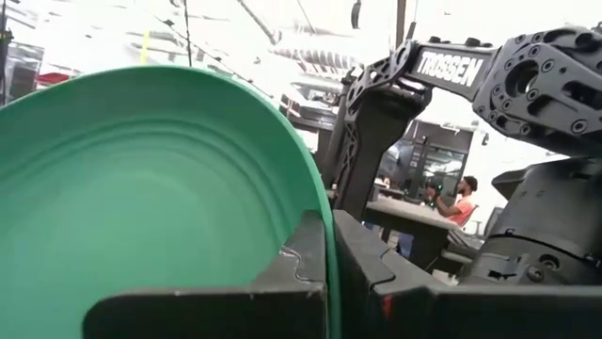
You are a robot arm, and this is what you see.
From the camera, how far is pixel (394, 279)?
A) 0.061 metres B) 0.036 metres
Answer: A
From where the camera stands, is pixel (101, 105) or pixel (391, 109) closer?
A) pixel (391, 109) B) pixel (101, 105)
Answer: B
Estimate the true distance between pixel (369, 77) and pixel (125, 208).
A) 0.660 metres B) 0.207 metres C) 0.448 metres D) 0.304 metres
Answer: D
